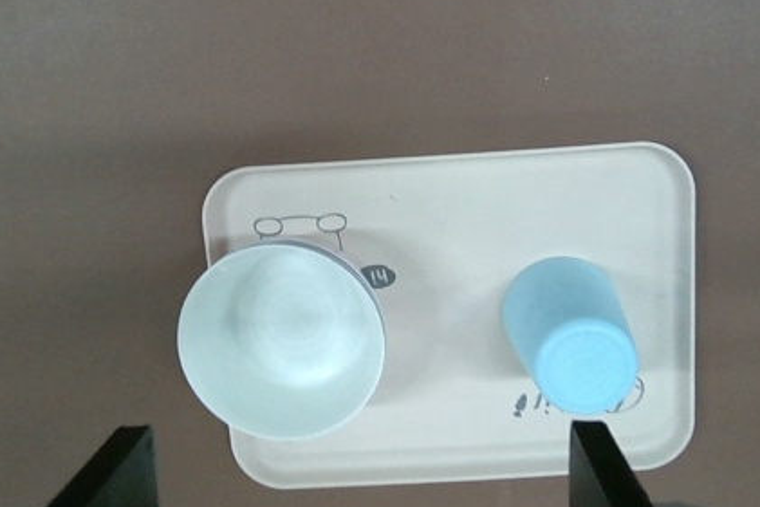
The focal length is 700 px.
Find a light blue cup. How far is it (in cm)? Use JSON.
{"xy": [562, 313], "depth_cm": 38.1}
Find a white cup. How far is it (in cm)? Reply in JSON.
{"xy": [282, 327], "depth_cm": 44.3}
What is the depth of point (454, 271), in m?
0.45
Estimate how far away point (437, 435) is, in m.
0.47
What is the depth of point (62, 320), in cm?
46.3
